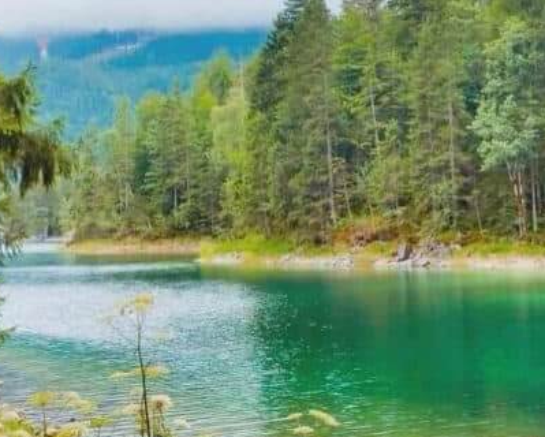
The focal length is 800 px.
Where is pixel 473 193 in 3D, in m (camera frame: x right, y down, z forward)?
(13.55, -1.70, 52.89)

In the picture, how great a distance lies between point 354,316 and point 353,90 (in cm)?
3970

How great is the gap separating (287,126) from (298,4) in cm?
1157

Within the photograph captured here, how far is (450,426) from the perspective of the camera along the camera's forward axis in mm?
14511

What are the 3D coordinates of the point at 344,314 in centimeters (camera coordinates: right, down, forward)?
(283, 373, 3096)

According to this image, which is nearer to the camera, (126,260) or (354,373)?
(354,373)

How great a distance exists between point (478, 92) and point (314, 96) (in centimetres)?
1313

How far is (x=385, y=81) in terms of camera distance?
63518mm

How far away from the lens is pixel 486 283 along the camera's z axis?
128 feet

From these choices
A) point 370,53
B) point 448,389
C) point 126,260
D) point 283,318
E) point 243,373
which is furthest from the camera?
point 126,260

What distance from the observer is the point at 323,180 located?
6190 centimetres

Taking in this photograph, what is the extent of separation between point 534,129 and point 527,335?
96.3 ft

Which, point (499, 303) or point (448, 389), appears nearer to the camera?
point (448, 389)

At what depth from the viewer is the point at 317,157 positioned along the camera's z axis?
63.2 m

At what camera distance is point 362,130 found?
211ft

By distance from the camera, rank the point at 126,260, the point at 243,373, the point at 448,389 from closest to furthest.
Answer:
the point at 448,389
the point at 243,373
the point at 126,260

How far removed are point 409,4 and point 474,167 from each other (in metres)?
18.0

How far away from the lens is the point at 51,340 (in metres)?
28.6

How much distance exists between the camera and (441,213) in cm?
5327

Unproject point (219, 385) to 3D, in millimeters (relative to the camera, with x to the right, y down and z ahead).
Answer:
(-1257, 4022, 19533)

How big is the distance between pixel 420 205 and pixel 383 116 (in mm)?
11410

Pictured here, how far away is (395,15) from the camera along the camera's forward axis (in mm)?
66614

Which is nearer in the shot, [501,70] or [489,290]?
[489,290]
